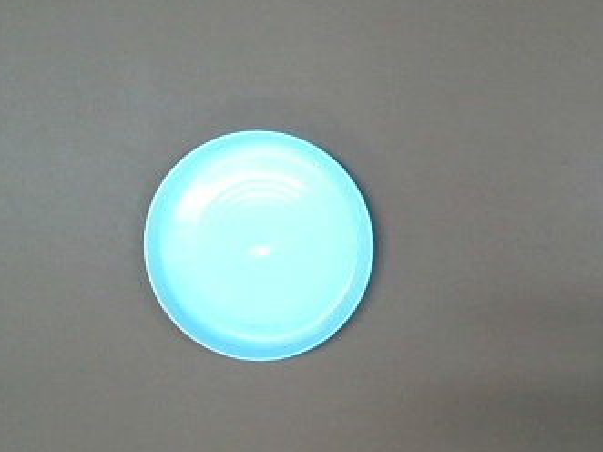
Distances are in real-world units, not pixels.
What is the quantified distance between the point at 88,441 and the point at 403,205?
336 mm

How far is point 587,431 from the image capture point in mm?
564

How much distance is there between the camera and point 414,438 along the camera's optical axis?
1.903 ft

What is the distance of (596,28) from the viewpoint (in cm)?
56.7

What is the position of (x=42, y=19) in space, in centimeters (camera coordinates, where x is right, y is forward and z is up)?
(-20.9, 61.7, 16.7)

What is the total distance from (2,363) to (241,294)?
214 mm

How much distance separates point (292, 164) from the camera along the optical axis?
58.4 centimetres

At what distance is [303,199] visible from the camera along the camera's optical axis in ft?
1.920

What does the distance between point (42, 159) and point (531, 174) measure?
1.326 ft

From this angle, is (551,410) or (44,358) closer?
(551,410)

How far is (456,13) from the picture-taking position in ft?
1.902

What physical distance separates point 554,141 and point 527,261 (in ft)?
0.332

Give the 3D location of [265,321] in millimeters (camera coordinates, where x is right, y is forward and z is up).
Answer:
(-29, 591, -80)

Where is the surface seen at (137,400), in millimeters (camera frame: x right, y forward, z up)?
(-138, 607, -149)

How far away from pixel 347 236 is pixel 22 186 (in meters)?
0.273

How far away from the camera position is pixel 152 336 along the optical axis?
1.986ft

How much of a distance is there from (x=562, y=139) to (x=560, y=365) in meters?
0.188

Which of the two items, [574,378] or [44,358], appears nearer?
[574,378]

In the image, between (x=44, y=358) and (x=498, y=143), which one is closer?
(x=498, y=143)

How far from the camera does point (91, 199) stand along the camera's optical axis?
61.2cm

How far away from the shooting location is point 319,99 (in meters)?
0.591
